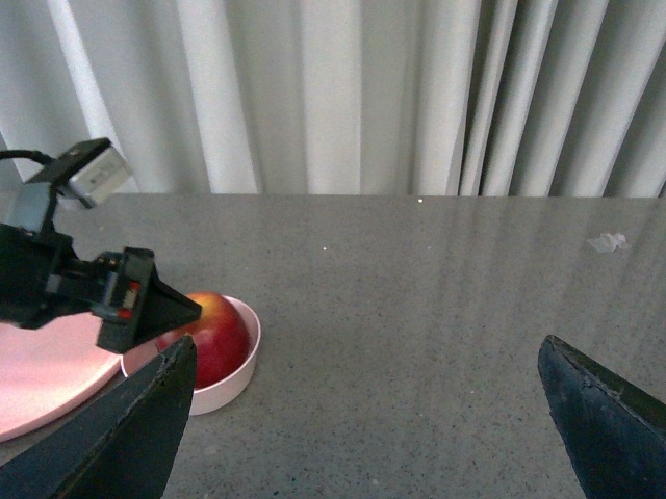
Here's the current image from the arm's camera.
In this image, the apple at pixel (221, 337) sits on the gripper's left.
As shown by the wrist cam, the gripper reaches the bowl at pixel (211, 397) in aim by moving down.
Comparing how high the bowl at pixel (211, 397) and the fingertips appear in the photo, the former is lower.
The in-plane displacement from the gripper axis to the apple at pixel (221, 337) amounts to 4 inches left and 6 inches down.
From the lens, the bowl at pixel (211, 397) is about 13 inches away.
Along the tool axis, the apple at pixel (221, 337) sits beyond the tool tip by 7 inches.
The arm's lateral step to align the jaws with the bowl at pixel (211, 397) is 4 inches left.
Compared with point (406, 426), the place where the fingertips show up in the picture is higher.
